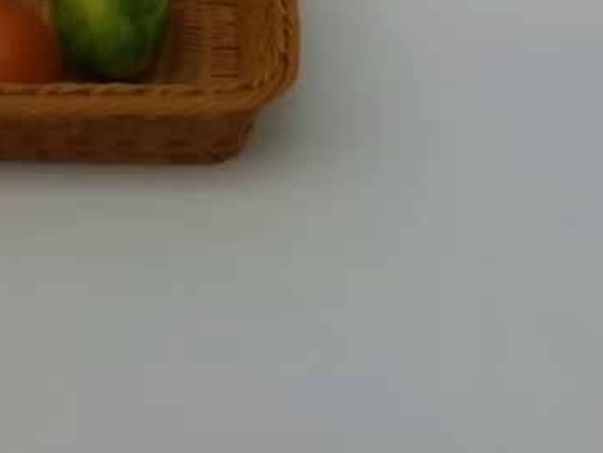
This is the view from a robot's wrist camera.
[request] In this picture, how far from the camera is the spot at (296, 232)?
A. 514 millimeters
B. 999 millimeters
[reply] A
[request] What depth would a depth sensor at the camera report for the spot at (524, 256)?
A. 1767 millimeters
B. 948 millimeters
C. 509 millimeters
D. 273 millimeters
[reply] C
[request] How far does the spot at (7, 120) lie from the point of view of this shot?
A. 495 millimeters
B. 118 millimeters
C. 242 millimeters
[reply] A
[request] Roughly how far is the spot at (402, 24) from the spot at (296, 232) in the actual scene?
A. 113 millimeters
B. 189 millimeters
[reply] B
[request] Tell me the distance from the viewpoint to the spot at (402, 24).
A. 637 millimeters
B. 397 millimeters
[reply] A
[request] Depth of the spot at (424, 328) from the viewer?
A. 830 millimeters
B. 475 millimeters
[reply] B
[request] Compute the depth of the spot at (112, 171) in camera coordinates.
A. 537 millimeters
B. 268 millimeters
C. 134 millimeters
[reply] A
